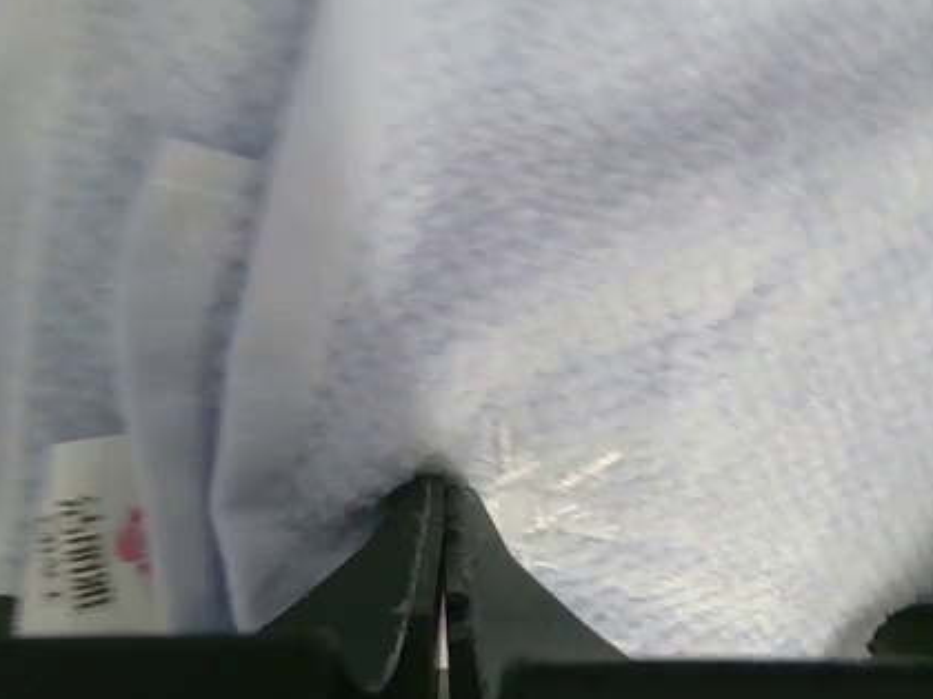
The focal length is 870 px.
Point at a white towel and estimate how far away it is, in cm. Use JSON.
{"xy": [674, 236], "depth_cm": 14.4}
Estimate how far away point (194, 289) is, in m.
0.129
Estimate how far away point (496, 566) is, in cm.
10.3
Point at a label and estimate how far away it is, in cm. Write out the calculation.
Pixel: (94, 551)
Edges: (31, 537), (149, 534)
Size in pixels = √((149 − 31)² + (537 − 534)²) = 118 px
Actual size ≈ 1.8 cm
Distance = focal length × actual size ÷ size in pixels = 870 × 1.8 ÷ 118 = 13.3 cm
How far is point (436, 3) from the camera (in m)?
0.122
